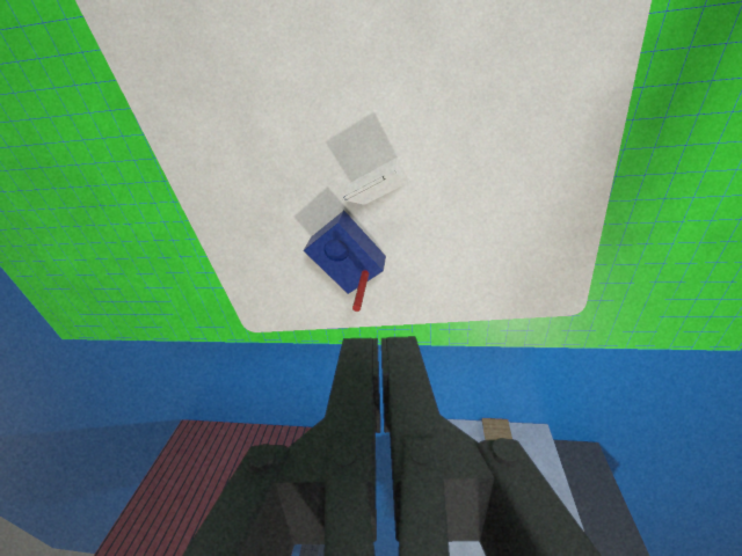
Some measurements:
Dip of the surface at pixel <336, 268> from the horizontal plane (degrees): 0
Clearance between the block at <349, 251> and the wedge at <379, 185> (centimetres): 2.1
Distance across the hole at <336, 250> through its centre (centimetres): 2.5
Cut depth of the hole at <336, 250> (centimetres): 0.5
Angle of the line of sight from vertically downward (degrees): 35
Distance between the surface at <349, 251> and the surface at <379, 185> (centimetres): 7.4
